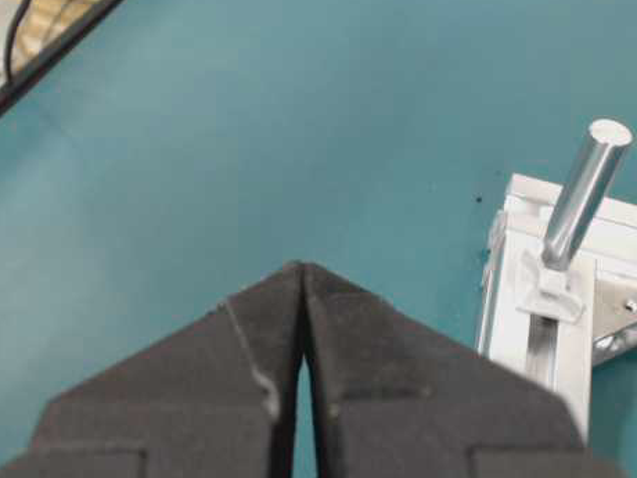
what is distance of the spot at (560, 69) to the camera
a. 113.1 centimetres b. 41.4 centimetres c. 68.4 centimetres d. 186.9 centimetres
b
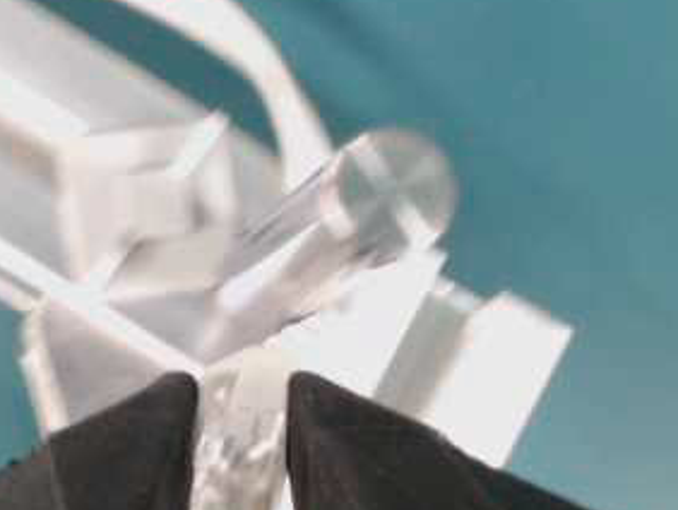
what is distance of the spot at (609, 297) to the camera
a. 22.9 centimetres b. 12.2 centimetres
a
